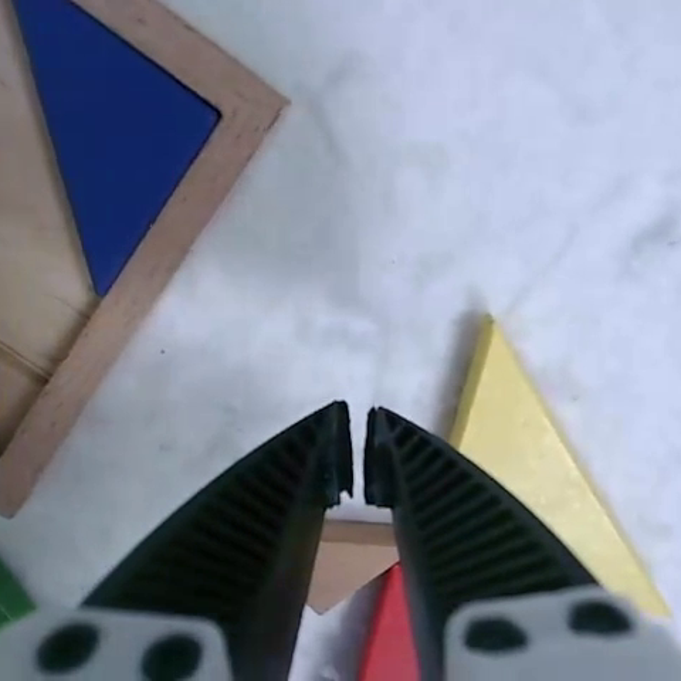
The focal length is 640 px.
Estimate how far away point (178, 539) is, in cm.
9.1
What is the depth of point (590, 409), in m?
0.154
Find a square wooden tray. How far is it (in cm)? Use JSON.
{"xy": [24, 341], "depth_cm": 14.7}
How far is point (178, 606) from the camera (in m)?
0.080
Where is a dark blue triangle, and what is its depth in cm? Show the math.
Position in the image: (128, 128)
Edges: (54, 148), (208, 105)
Size in the image = √((208 - 54)² + (148 - 105)²) = 160 px
True size ≈ 3.3 cm
Depth = focal length × true size / size in the image = 640 × 3.3 / 160 = 13.2 cm
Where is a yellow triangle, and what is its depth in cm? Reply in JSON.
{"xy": [507, 432], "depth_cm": 14.8}
